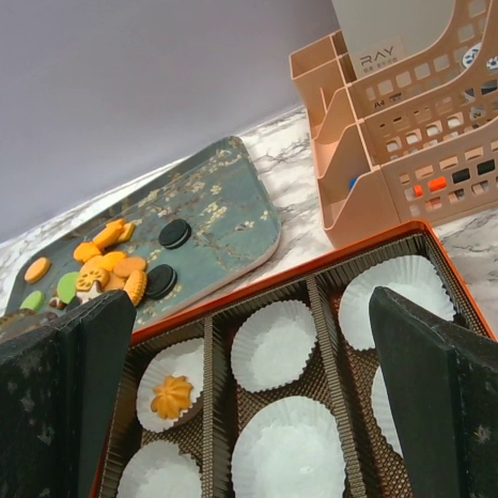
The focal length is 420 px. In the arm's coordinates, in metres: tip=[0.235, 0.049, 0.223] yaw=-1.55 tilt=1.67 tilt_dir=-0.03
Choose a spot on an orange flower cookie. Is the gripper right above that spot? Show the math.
Orange flower cookie: at (172, 395)
Going straight down, the gripper lands at: (397, 475)
Error right in the picture ≈ -0.188 m
Error up in the picture ≈ 0.092 m
Picture right, in the arm's axes = (cos(yaw), sin(yaw)) = (cos(-1.55), sin(-1.55)) = (0.021, -1.000)
Picture up, in the arm's axes = (-sin(yaw), cos(yaw)) = (1.000, 0.021)
Move = error right × picture right + error up × picture up = -0.188 × (0.021, -1.000) + 0.092 × (1.000, 0.021) = (0.088, 0.190) m
Goal = tip + move = (0.235, 0.049) + (0.088, 0.190) = (0.323, 0.239) m
Distance to move = √(0.088² + 0.190²) = 0.209 m
Lined up (within 0.02 m)? 0.209 ≥ 0.02, so no
